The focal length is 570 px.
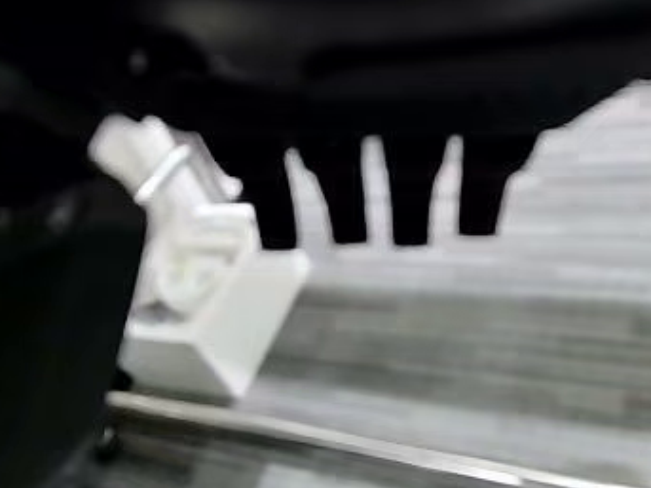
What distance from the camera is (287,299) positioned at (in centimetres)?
82.7

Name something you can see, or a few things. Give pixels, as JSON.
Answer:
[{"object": "white block", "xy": [198, 285]}]

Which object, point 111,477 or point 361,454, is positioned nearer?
point 361,454

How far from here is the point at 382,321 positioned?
0.785 metres

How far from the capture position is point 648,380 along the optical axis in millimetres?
572

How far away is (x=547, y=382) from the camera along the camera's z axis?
0.621 m

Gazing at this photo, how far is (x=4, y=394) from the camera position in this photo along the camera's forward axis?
2.83 inches

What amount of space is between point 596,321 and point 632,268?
9.0cm

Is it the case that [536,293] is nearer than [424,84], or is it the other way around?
[424,84]

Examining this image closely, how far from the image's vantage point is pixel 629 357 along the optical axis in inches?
23.51

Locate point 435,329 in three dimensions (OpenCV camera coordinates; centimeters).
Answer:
(14.8, 11.1, 74.1)

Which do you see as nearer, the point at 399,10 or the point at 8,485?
the point at 399,10

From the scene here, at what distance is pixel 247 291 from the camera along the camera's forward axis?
789 millimetres

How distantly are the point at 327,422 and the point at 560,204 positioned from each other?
1.457 ft

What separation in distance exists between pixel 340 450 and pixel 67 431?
619mm

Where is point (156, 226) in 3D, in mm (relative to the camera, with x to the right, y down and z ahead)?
(-228, -24, 839)

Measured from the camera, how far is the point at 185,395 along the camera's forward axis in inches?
31.64
